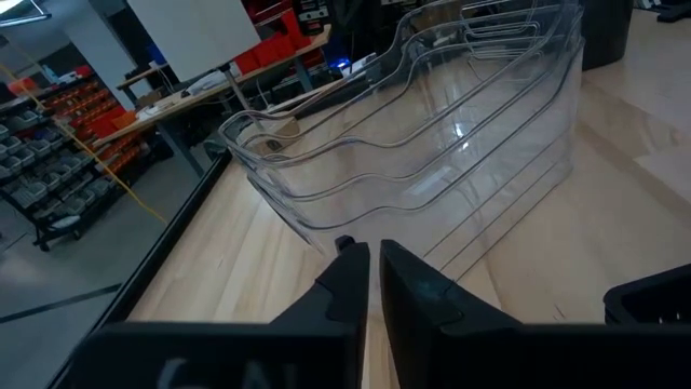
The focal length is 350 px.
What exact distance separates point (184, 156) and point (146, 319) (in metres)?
2.94

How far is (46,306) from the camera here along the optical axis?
2.49 meters

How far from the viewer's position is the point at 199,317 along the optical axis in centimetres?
35.0

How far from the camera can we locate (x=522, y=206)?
0.930 feet

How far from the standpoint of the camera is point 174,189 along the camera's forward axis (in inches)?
132.92

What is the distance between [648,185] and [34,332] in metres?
3.17

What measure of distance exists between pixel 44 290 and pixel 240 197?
3.19 meters

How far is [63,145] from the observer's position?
142.22 inches

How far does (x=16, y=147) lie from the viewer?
3.32m

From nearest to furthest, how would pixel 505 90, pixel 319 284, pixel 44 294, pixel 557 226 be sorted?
pixel 319 284 < pixel 505 90 < pixel 557 226 < pixel 44 294

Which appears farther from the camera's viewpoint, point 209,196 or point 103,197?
point 103,197

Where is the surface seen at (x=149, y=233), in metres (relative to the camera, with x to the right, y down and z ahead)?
(-1.596, 0.289, 2.787)

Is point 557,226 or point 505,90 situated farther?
point 557,226

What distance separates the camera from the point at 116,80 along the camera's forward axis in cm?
424.6

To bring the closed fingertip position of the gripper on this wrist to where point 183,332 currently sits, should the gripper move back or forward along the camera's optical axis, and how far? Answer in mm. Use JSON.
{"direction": "back", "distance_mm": 75}

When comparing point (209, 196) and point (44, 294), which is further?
point (44, 294)

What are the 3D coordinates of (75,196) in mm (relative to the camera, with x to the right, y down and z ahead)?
(-2856, -19, 3611)

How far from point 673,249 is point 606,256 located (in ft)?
0.12

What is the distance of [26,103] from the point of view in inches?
135.85

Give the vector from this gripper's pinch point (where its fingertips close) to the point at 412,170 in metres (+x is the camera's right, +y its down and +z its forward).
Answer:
(0.029, -0.036, 0.100)

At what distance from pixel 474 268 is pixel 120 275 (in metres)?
2.78

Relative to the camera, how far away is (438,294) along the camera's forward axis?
0.07 m

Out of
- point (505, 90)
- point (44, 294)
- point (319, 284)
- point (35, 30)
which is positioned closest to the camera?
point (319, 284)

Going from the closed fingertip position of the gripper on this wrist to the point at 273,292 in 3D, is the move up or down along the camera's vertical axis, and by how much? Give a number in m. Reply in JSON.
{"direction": "down", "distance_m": 0.071}

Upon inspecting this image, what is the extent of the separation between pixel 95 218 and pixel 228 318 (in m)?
4.20

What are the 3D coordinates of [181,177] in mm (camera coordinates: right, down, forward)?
(-1714, -208, 3586)

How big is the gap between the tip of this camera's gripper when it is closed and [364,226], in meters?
0.10
